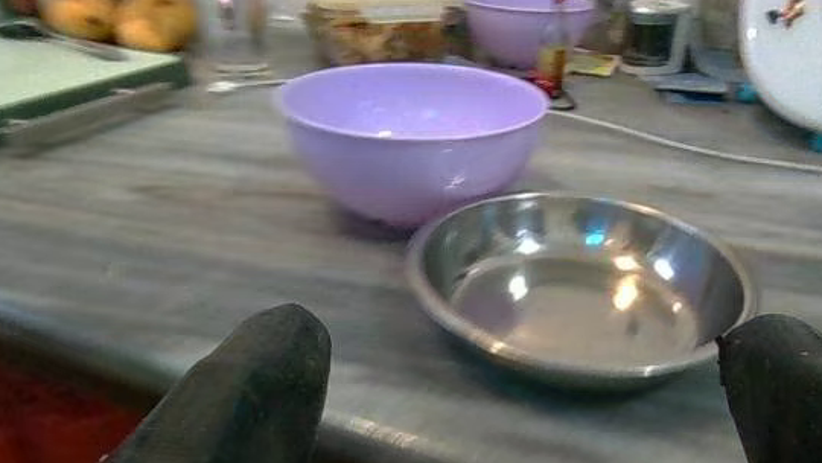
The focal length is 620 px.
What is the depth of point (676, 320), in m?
0.244
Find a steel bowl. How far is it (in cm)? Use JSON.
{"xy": [582, 285], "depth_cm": 26.6}
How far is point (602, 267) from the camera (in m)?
0.269
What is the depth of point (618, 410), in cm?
21.2
